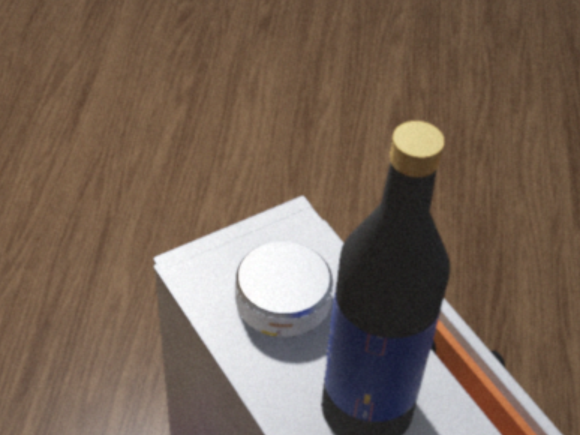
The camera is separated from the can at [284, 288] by 858 mm.
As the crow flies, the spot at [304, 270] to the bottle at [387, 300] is 218 mm.
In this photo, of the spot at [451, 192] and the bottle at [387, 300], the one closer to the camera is the bottle at [387, 300].
